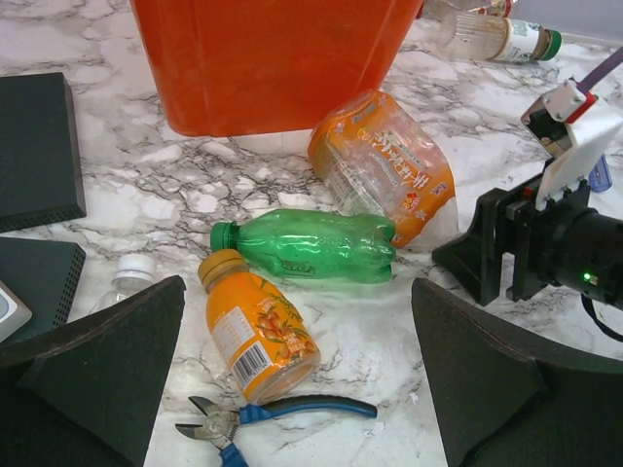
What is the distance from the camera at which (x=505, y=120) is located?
19.84 inches

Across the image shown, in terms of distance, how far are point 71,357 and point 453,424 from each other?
0.098 m

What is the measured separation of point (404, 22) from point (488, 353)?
33.9 centimetres

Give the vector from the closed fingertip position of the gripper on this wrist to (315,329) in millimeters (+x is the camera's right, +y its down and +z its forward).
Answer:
(8, 62, 191)

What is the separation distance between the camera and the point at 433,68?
525mm

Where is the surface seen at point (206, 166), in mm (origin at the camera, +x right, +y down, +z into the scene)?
(-111, -74, 393)

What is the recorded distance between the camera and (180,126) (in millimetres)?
394

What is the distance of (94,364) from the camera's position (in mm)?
89

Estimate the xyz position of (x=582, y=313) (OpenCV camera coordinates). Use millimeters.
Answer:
(280, 79, 395)

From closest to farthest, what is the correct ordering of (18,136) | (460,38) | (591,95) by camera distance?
1. (591,95)
2. (18,136)
3. (460,38)

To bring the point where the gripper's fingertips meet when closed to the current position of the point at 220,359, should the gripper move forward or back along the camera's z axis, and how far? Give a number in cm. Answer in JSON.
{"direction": "forward", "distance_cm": 16.6}

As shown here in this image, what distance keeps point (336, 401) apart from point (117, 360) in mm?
236

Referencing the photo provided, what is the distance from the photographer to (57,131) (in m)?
0.351

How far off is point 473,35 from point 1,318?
0.601 metres

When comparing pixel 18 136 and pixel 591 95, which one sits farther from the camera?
pixel 18 136

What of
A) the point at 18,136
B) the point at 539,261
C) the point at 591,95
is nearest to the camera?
the point at 591,95

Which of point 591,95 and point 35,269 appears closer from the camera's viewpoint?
point 591,95

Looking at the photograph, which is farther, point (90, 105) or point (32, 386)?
point (90, 105)

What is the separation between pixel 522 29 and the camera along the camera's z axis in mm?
514

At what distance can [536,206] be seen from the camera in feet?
0.886

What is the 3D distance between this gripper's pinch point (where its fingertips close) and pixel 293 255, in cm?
16.5

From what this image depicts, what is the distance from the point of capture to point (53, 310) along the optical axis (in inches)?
11.27

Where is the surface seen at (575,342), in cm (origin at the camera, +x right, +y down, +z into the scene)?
(26.1, 10.5, 37.8)

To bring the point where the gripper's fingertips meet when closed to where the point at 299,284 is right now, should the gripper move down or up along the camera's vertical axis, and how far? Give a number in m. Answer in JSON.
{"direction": "down", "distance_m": 0.024}

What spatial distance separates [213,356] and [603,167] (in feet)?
1.658

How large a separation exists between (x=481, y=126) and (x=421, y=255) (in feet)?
0.713

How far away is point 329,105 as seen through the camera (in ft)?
1.357
